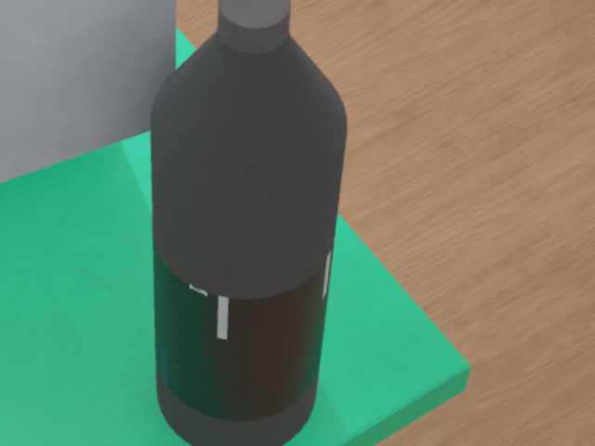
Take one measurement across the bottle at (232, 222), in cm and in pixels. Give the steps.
Real size: about 8.5 cm
Endpoints: (152, 222), (336, 222)
Size in the image = 336 - 152 = 184 px
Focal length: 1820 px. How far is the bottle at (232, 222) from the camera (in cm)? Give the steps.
Depth = focal length * real size / size in the image = 1820 * 8.5 / 184 = 84.1 cm
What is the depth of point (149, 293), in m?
1.033
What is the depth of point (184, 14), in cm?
222.1
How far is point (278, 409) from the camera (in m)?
0.943
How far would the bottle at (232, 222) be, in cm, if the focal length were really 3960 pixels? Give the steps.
Depth = focal length * real size / size in the image = 3960 * 8.5 / 184 = 182.9 cm
